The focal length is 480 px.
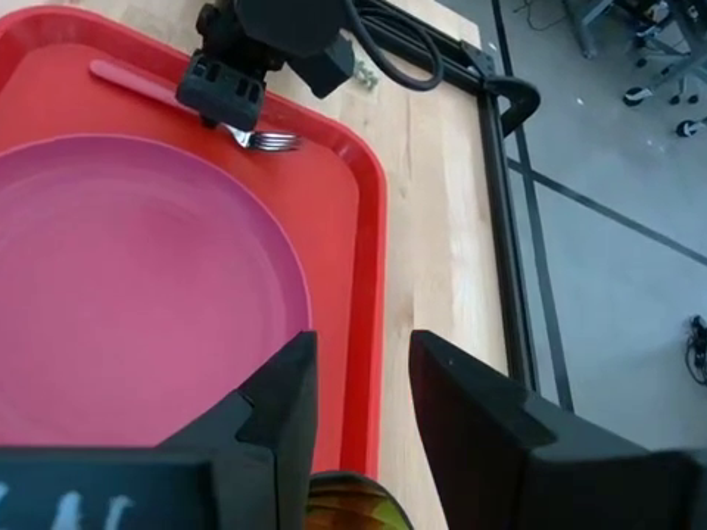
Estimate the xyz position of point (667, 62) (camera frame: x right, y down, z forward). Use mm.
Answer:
(2505, -1622, 4002)

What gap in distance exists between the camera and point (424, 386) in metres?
0.094

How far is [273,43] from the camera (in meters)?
0.259

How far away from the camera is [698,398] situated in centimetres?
221.8

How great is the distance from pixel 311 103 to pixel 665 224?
2944 mm

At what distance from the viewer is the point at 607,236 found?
97.23 inches

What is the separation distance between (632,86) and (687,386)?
2368 mm

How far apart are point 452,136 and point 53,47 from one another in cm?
43.8

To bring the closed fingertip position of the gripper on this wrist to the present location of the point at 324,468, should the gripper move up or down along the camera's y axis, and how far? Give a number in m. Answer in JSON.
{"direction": "down", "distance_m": 0.126}

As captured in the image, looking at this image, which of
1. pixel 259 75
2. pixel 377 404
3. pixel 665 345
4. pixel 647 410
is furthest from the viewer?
pixel 665 345

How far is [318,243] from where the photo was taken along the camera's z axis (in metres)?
0.423

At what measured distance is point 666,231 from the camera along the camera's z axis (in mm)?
2800

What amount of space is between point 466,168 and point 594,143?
2678 millimetres

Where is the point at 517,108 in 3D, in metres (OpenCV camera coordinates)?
(0.228, -0.220, 0.687)

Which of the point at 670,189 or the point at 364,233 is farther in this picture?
the point at 670,189

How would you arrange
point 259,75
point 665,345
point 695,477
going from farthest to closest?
point 665,345 → point 259,75 → point 695,477

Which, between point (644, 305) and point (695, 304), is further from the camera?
point (695, 304)

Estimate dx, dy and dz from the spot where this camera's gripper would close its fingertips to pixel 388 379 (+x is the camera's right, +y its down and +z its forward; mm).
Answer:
(26, 76, 290)

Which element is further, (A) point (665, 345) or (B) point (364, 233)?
(A) point (665, 345)

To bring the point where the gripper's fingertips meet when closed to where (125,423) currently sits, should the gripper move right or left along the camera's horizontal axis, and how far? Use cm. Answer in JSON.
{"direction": "left", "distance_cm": 14.0}

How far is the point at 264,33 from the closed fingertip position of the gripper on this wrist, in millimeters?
211

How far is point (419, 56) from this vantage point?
62.8cm

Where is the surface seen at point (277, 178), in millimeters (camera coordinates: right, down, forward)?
(-70, -79, 432)

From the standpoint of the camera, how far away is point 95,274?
30.6cm

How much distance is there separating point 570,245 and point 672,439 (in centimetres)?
88.2

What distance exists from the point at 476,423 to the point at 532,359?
434mm

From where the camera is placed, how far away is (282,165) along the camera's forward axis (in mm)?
443
